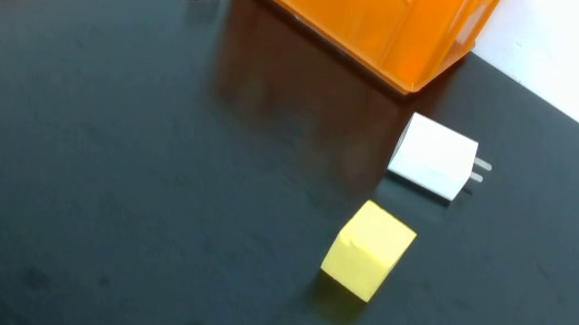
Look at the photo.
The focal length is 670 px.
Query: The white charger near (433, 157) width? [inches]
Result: 1.9 inches.
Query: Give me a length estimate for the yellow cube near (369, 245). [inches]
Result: 2.0 inches.
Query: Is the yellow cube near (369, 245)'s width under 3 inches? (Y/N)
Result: Y.
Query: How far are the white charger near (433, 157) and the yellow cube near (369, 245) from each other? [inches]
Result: 4.9 inches.
